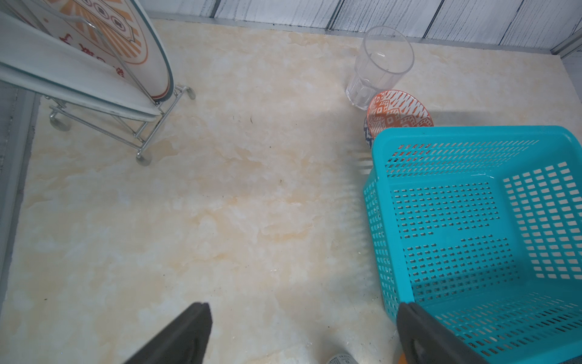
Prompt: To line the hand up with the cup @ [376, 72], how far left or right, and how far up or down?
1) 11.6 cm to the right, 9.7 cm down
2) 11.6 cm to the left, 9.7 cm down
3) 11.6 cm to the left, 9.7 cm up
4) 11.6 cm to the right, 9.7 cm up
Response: 4) 11.6 cm to the right, 9.7 cm up

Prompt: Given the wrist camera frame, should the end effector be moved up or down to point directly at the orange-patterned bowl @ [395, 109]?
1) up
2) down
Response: 1) up

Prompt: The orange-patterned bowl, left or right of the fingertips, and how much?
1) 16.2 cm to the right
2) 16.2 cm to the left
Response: 1) 16.2 cm to the right

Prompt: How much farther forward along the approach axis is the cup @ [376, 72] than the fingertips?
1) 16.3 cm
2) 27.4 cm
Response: 2) 27.4 cm

